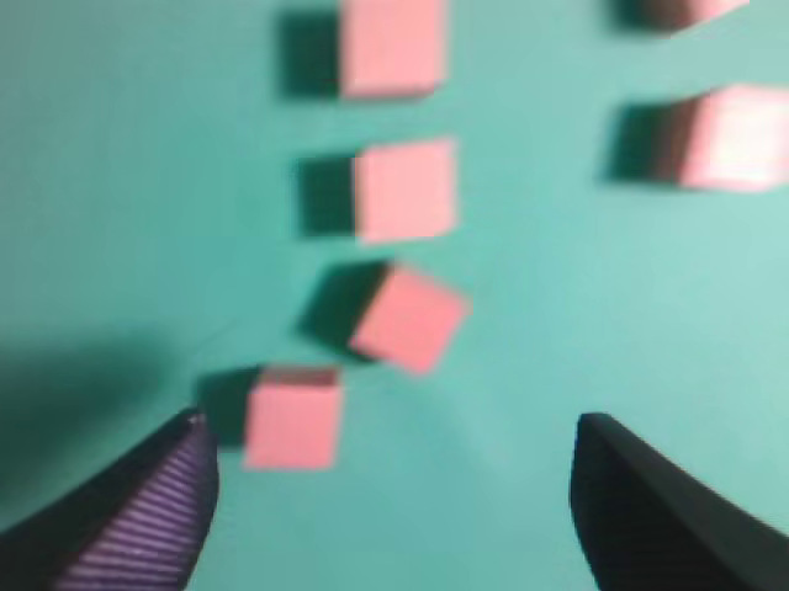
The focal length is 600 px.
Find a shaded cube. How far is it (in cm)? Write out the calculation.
Position in the image: (294, 411)
Edges: (292, 470), (296, 368)
Size in pixels = √((296 − 292)² + (470 − 368)²) = 102 px
True size ≈ 3.8 cm
Distance = focal length × true size / size in pixels = 600 × 3.8 / 102 = 22.4 cm
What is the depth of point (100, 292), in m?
0.233
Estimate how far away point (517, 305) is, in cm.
24.8
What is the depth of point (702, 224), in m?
0.248
